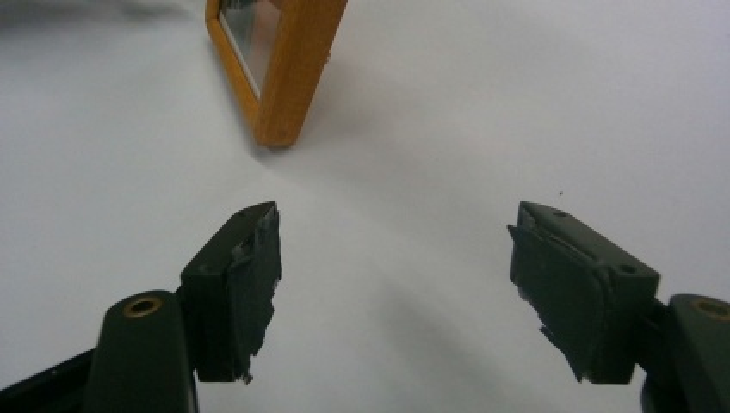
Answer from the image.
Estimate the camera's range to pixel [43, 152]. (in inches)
Approximately 7.7 inches.
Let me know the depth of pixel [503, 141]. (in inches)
I'd say 7.7 inches.
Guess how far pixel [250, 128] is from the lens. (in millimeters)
About 191 millimeters.
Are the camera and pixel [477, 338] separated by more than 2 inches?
yes
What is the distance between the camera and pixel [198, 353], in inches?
2.8 inches from the camera.
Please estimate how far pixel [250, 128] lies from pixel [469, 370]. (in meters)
roughly 0.149 meters
